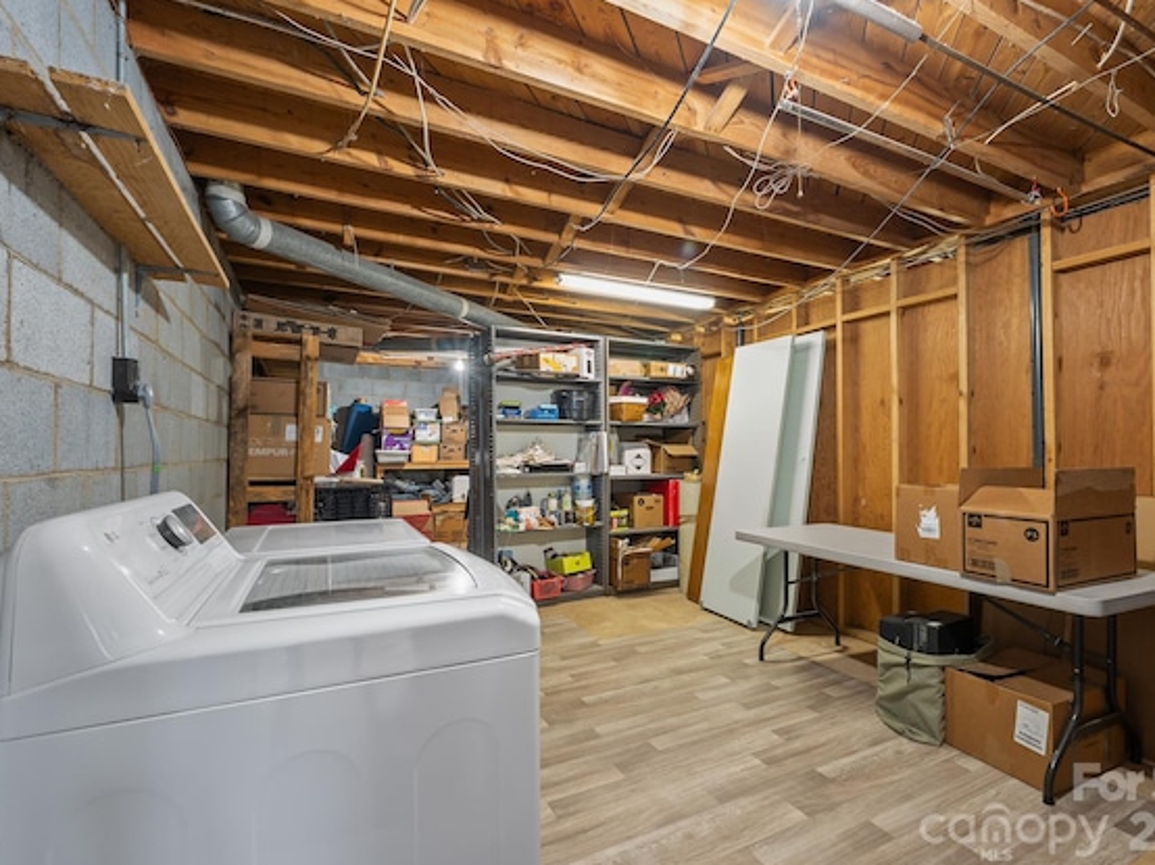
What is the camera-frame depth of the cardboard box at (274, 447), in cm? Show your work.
Edges: (271, 414), (271, 481)
True span across the line of sight ≈ 36.3 cm
Apparent span = 481 - 414 = 67 px
Focal length ≈ 560 px
Depth = focal length * true span / apparent span = 560 * 36.3 / 67 = 303.4 cm
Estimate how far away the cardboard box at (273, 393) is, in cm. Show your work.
Edges: (249, 397), (297, 397)
True span across the line of sight ≈ 26.3 cm
Apparent span = 297 - 249 = 48 px
Depth = focal length * true span / apparent span = 560 * 26.3 / 48 = 306.8 cm
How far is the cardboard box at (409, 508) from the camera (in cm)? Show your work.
Edges: (391, 507), (430, 507)
True span across the line of sight ≈ 28.5 cm
Apparent span = 430 - 391 = 39 px
Depth = focal length * true span / apparent span = 560 * 28.5 / 39 = 409.2 cm
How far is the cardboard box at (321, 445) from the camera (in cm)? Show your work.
Edges: (319, 416), (319, 476)
True span across the line of sight ≈ 35.7 cm
Apparent span = 476 - 416 = 60 px
Depth = focal length * true span / apparent span = 560 * 35.7 / 60 = 333.2 cm
